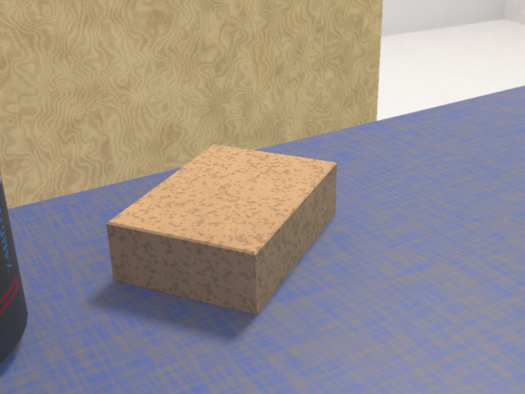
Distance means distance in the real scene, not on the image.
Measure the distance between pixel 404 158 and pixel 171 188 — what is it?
15.9cm

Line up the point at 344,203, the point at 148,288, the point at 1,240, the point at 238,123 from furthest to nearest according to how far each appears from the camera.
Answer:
the point at 238,123
the point at 344,203
the point at 148,288
the point at 1,240

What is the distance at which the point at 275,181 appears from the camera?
1.061ft

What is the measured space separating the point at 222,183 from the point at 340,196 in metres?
0.078

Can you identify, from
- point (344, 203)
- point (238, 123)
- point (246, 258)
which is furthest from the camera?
point (238, 123)

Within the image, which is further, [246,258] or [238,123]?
[238,123]

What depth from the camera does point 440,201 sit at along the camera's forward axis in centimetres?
36.6

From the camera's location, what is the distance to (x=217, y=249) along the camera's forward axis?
10.74 inches

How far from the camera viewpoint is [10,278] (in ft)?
0.817

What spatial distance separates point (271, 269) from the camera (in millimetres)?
284

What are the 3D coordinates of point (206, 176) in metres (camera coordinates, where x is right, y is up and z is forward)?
(-0.026, 0.009, 0.330)

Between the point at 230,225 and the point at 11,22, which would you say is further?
the point at 11,22

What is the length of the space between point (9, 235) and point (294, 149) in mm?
217

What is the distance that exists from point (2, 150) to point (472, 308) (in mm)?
458

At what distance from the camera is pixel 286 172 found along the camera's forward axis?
33.2cm

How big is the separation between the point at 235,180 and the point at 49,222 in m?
0.099

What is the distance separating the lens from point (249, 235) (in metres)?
0.279

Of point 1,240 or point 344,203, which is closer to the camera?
point 1,240

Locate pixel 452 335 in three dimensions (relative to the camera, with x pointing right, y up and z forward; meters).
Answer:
(0.070, -0.051, 0.265)

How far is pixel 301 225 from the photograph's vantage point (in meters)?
0.310

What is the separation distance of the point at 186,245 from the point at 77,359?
0.058 m

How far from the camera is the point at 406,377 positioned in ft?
0.802

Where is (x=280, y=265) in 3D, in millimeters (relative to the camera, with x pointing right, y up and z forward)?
(7, -28, 293)
